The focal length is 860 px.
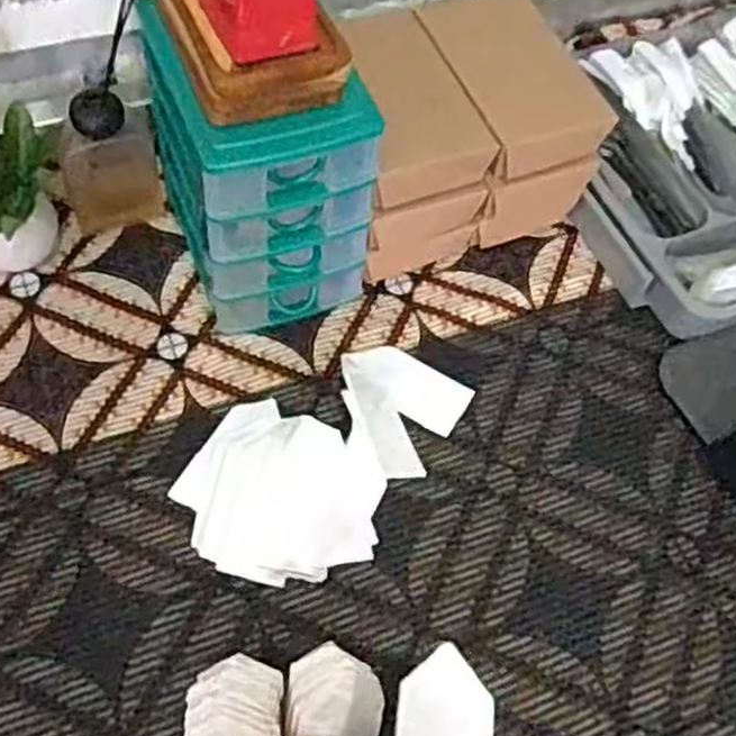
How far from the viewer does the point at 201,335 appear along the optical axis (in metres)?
0.747

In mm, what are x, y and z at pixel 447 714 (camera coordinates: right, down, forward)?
(39, 171, 426)

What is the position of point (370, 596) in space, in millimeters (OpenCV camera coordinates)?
(1, 165, 626)

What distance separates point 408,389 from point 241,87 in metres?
0.287

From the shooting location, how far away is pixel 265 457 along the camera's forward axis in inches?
25.98

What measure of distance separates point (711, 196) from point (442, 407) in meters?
0.357

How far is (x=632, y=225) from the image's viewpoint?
77.8 cm

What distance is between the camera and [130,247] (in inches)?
31.59

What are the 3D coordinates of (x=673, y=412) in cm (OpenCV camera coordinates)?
(25.6, 3.8, 72.4)

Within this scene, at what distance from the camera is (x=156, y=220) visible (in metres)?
0.811

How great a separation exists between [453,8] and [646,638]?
1.875 ft

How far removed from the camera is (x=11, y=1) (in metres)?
0.680

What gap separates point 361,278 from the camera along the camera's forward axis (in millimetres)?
766

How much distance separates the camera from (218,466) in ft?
2.165

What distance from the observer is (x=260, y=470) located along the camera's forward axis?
25.71 inches
